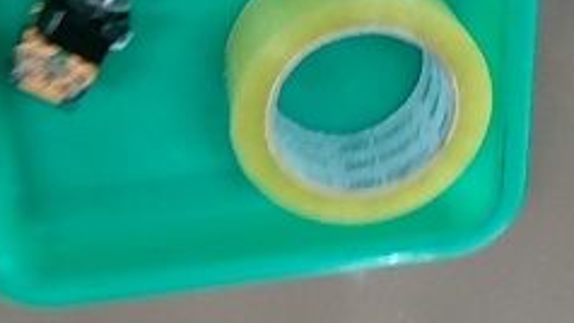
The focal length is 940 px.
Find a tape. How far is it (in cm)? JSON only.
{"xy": [379, 172], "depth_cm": 41.7}
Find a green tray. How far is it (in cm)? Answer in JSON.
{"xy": [112, 198], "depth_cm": 44.9}
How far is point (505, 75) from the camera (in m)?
0.423
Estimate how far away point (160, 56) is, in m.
0.418
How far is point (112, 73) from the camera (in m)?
0.419
